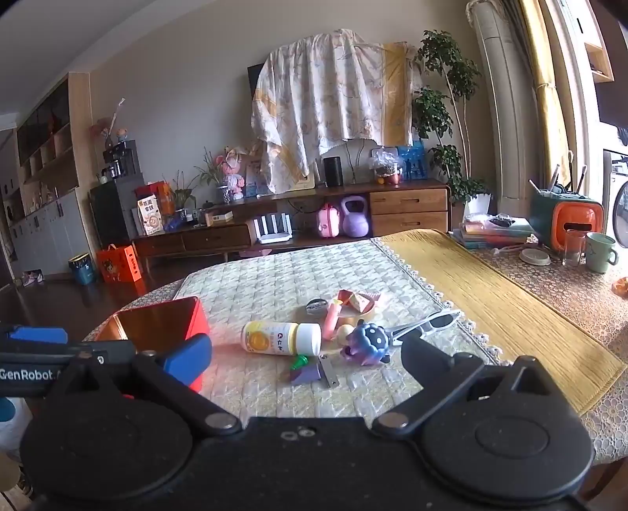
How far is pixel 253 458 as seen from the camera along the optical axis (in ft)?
0.150

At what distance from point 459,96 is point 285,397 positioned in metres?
1.941

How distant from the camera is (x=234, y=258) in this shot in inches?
88.50

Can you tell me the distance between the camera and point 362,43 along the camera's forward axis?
4.988 feet

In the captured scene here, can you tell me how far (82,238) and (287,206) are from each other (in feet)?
7.162

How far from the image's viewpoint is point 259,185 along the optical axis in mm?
2106

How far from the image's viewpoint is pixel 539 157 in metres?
1.207

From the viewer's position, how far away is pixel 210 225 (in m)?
2.016

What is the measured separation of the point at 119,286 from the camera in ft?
6.989

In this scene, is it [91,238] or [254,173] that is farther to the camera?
[91,238]

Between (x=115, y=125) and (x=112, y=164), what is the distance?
1.411 feet

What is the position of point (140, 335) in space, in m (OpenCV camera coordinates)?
(-0.307, 0.122, 0.462)

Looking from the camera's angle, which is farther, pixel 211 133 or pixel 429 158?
pixel 211 133

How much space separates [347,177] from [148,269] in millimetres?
1862

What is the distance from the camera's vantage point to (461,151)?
5.282ft

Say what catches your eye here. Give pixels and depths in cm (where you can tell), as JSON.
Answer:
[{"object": "orange-green holder", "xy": [569, 220]}, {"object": "purple toy", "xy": [367, 342], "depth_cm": 32.6}, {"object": "yellow runner", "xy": [491, 299], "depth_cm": 42.5}, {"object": "green mug", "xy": [601, 252]}, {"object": "yellow-and-white bottle", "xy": [281, 338], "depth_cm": 36.7}, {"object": "metal clip", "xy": [328, 368], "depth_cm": 34.2}]

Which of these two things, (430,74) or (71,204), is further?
(71,204)

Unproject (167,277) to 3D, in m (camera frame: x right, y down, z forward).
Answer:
(-1.127, 0.070, 2.145)
